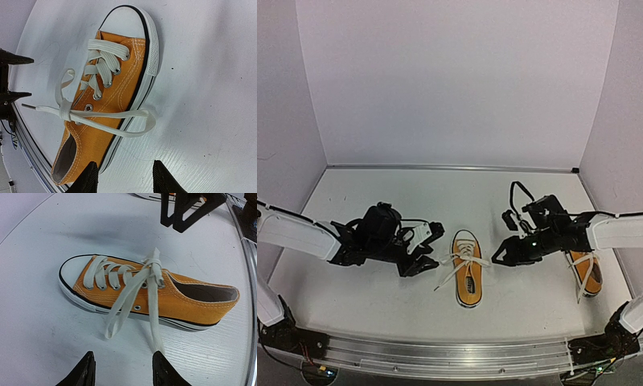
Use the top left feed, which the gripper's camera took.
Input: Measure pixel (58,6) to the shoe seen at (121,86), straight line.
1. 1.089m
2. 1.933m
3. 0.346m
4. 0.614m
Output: 3
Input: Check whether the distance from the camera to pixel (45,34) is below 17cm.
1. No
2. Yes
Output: 1
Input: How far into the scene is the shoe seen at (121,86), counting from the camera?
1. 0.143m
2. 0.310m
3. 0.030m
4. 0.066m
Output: 1
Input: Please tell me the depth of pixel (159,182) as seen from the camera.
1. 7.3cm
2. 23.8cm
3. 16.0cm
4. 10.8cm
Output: 1
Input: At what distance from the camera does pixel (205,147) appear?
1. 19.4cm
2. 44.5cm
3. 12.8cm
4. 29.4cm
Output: 3
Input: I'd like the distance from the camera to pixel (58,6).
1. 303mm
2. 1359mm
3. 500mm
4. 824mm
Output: 1
